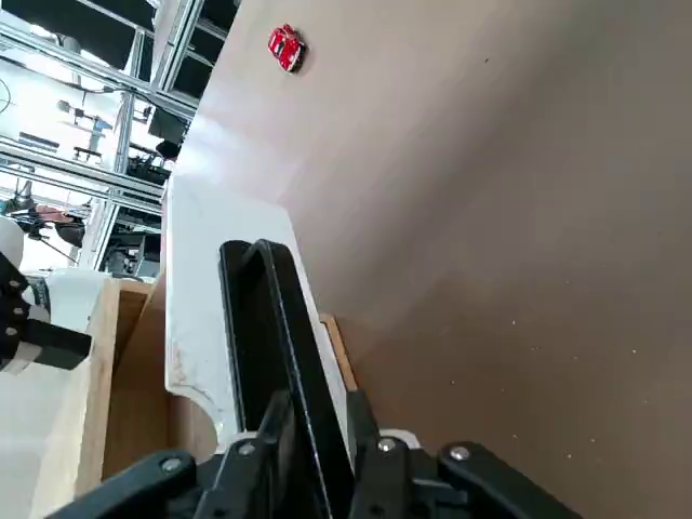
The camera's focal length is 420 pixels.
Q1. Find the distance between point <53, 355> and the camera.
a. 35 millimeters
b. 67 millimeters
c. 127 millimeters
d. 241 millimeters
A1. d.

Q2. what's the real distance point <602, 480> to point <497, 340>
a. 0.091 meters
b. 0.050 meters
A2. a.

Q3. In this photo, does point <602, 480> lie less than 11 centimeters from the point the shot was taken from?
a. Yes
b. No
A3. b.

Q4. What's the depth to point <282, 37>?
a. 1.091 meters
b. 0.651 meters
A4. b.

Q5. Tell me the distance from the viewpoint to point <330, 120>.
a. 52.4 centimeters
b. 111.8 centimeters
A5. a.

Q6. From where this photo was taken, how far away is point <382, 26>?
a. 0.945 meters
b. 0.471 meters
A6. b.

